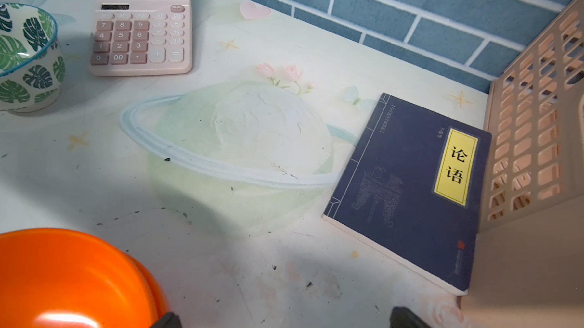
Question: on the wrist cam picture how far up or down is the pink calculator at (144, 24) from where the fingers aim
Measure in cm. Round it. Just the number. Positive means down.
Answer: -14

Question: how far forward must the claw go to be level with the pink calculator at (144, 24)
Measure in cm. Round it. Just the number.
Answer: 28

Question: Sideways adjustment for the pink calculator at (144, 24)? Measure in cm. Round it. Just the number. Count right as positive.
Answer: -18

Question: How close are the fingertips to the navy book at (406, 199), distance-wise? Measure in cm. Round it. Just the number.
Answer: 18

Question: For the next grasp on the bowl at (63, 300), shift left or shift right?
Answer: left

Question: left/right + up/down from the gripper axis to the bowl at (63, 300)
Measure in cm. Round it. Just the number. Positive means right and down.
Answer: [-13, 2]

